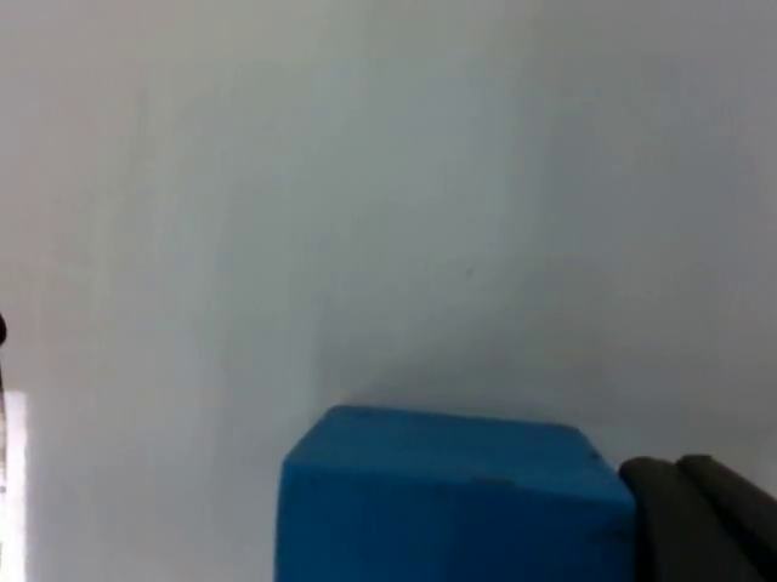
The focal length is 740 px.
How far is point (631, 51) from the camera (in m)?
0.15
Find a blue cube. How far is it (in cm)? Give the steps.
Position in the image: (397, 496)
Opposite edges: (279, 494), (629, 494)
Size in the image = 629 − 279 = 350 px
Physical size ≈ 5.0 cm
Distance = focal length × physical size ÷ size in the image = 740 × 5.0 ÷ 350 = 10.6 cm
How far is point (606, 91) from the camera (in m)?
0.15
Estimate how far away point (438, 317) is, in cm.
15.5
